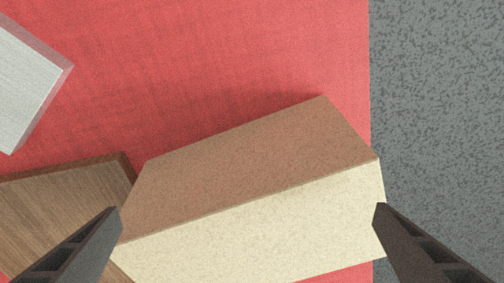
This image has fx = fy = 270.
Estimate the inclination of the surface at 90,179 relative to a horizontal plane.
0°
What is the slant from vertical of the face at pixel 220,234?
90°
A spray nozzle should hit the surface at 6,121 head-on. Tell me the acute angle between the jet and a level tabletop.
90°
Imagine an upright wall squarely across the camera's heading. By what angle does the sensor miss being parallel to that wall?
60°
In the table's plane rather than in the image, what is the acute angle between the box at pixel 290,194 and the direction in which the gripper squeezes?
21°
